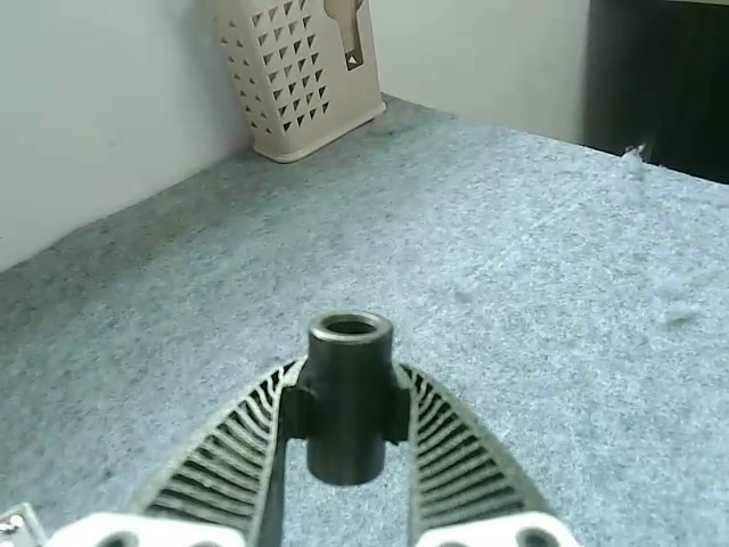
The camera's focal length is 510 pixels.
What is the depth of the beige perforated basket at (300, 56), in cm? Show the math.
Real size ≈ 14.2 cm
Edges: (234, 84), (375, 62)
Apparent size = √((375 − 234)² + (84 − 62)²) = 143 px
Distance from the camera = focal length × real size ÷ apparent size = 510 × 14.2 ÷ 143 = 50.6 cm
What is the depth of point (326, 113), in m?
0.506
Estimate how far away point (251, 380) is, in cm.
30.1
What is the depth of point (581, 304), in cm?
31.1
